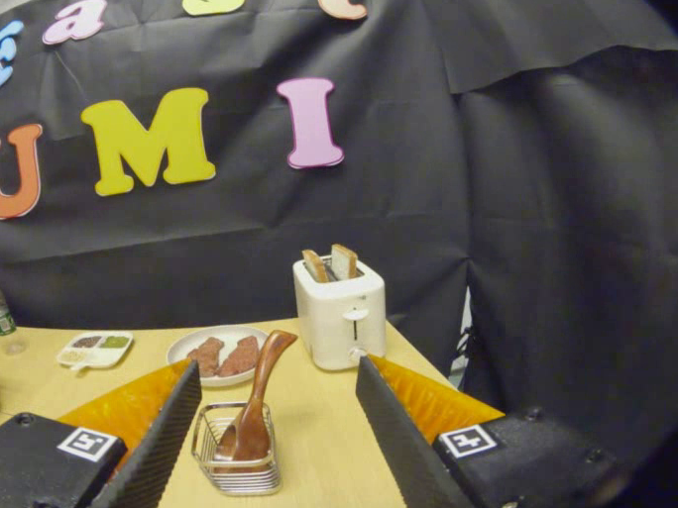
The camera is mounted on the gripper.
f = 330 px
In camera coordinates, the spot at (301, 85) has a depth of 798 millimeters.
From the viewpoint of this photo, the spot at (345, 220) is 904 millimeters away.
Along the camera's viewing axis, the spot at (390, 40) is 824 millimeters out.
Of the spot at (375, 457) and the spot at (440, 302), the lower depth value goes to the spot at (375, 457).
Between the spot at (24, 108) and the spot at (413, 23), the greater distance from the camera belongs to the spot at (413, 23).
